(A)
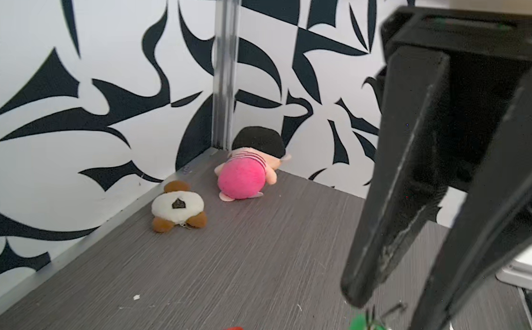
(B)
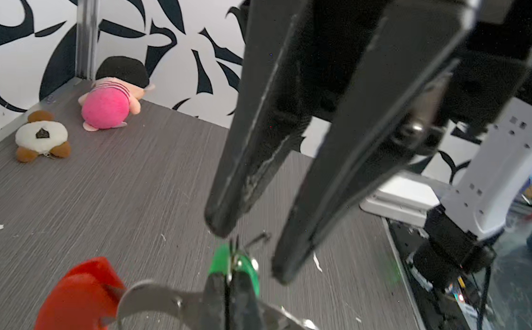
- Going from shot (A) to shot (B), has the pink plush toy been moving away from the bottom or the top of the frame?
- The bottom
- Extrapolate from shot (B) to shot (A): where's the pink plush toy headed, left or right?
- Right
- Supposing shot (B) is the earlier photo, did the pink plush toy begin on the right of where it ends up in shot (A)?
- No
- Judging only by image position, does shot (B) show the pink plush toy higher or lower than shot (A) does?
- Higher
